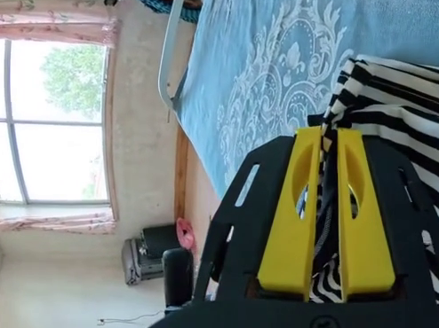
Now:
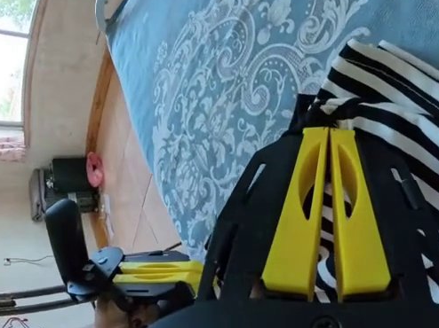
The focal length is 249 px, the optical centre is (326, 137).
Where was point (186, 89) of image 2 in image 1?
[243, 137]
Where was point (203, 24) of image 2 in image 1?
[245, 83]
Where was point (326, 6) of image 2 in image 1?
[322, 43]
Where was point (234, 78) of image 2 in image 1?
[273, 118]
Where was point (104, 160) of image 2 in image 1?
[194, 224]
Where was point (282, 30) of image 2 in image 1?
[297, 71]
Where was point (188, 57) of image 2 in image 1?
[240, 111]
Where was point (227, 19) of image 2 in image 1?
[260, 74]
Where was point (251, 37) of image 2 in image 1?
[279, 83]
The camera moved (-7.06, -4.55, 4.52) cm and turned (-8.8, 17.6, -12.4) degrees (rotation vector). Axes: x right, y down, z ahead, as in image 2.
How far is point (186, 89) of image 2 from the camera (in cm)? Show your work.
In image 1: (243, 137)
Lens distortion: too large to triangulate
Estimated depth ≈ 38.4 cm
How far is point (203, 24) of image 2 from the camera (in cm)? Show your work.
In image 1: (245, 83)
Lens distortion: too large to triangulate
Estimated depth ≈ 37.2 cm
